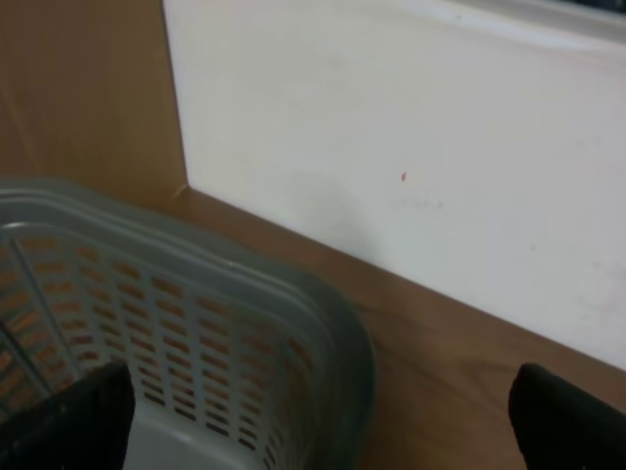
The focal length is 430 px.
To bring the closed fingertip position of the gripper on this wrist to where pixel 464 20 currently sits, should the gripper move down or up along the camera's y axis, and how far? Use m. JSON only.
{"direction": "up", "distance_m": 0.237}

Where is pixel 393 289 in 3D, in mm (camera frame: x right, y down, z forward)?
(118, 79, 618)

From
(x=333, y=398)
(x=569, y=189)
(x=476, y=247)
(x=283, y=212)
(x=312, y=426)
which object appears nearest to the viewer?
(x=333, y=398)

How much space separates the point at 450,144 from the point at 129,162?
418 mm

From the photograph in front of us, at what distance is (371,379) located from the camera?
0.712ft

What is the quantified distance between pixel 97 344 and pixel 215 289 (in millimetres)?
175

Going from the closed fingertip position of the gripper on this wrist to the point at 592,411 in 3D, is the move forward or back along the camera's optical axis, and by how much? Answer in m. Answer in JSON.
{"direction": "back", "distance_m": 0.027}

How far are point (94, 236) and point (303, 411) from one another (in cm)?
18.0

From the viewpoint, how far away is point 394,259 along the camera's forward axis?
2.049 feet

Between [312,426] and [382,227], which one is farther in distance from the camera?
[382,227]

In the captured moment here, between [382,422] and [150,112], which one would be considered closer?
[382,422]

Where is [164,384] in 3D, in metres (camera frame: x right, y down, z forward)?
(-0.133, 0.135, 0.382)

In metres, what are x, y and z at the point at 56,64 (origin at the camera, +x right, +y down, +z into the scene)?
(-0.261, -0.174, 0.433)

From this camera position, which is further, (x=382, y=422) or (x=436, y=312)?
(x=436, y=312)

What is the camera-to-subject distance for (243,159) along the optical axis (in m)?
0.635

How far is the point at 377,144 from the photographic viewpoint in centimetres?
51.9

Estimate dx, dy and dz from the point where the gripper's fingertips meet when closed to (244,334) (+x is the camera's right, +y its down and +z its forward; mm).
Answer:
(-47, 33, 190)

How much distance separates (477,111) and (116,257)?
37.3 cm

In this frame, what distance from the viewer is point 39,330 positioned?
347 millimetres

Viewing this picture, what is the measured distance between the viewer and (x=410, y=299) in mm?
609

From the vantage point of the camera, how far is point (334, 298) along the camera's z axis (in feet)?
0.817

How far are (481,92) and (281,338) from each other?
12.95 inches

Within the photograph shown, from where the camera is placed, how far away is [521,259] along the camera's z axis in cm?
52.8

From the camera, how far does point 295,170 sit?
1.979ft

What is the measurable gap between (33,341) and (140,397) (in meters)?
0.117

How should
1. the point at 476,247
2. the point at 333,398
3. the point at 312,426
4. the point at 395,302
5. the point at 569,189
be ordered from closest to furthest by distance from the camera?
the point at 333,398 → the point at 312,426 → the point at 569,189 → the point at 476,247 → the point at 395,302

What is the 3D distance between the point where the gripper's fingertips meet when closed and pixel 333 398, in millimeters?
137
